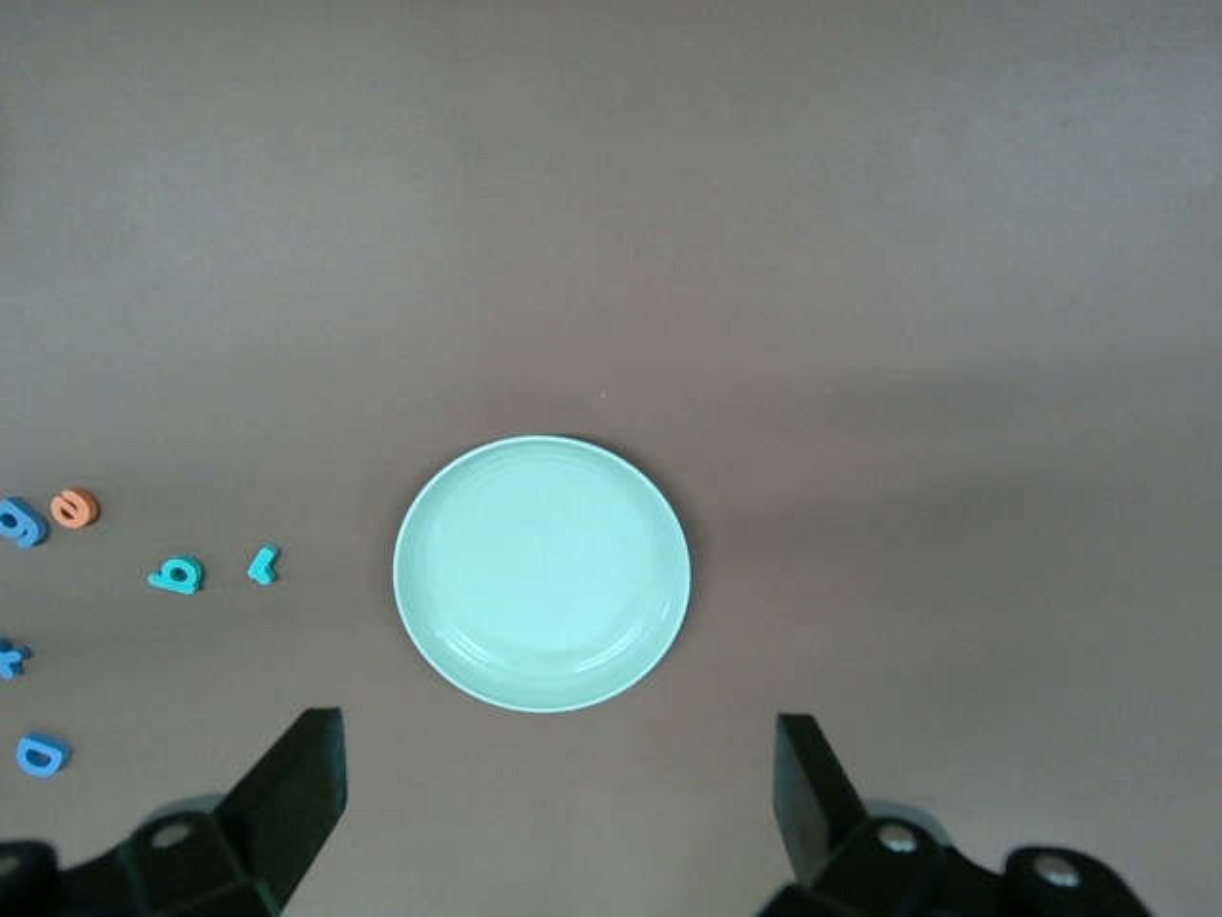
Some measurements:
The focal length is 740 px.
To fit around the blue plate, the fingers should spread 7.8 in.
